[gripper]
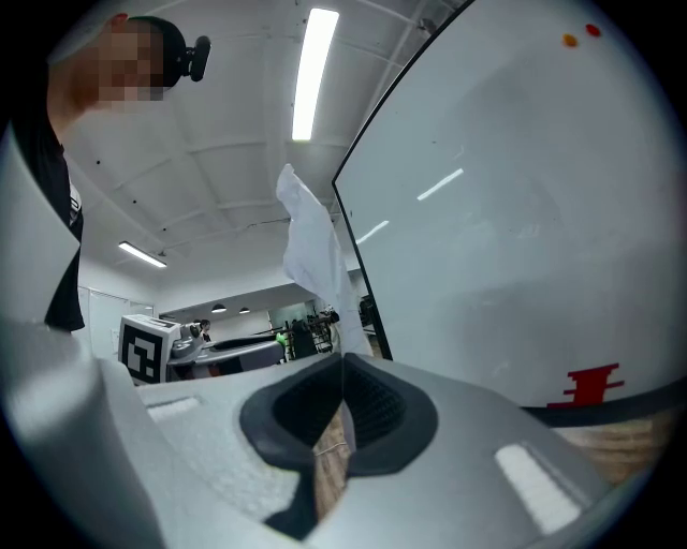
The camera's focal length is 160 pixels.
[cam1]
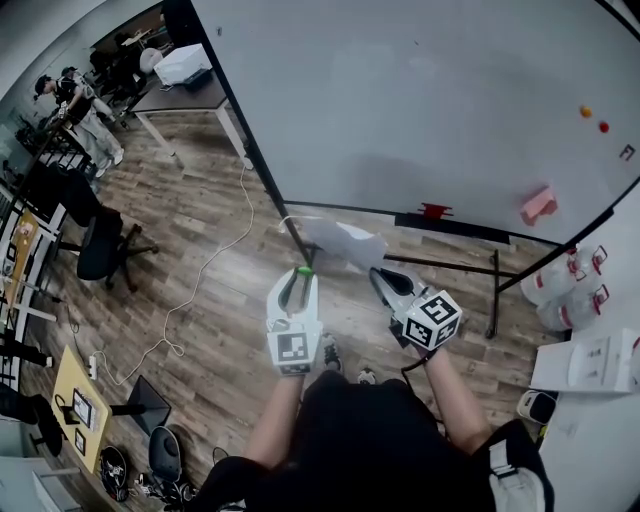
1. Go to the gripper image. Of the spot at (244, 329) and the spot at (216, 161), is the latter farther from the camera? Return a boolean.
false
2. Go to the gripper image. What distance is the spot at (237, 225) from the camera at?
I'd estimate 3.56m.
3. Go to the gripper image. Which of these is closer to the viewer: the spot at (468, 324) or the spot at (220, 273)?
The spot at (468, 324) is nearer.
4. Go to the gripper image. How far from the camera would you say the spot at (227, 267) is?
Roughly 3.78m from the viewpoint.
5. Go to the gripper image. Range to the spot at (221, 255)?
It's roughly 3.72m from the lens.
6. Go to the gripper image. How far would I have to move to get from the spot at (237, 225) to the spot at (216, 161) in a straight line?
roughly 1.76m
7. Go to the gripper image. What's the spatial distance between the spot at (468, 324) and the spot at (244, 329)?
That's roughly 6.37m.
